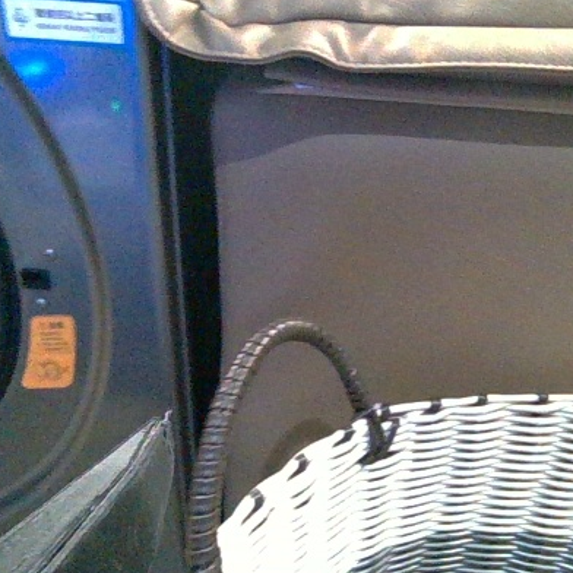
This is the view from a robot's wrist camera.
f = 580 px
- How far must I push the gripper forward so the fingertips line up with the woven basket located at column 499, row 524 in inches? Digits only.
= 8.3
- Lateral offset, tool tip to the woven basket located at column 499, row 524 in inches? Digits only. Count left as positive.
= -4.0
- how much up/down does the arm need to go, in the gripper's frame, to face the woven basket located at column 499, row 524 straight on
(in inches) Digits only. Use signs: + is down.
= 11.4
